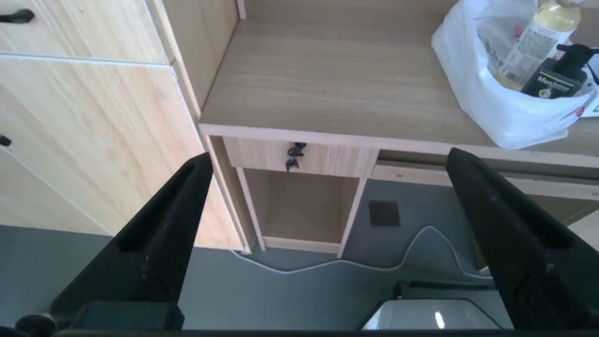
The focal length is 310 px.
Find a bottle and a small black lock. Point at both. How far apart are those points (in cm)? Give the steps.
Bottle: pixel (549, 29), depth ≈ 43.2 cm
Small black lock: pixel (292, 164), depth ≈ 56.9 cm
Gap in the image plane ≈ 40.7 cm
Depth gap = 56.9 − 43.2 = 13.7 cm
Straight-line distance = √(gap in the image plane² + depth gap²) = √(40.7² + 13.7²) = 42.9 cm
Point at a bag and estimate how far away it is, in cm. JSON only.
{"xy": [525, 121], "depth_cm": 42.9}
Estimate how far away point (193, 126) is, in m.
0.529
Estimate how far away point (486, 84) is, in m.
0.436
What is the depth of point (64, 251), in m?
1.118
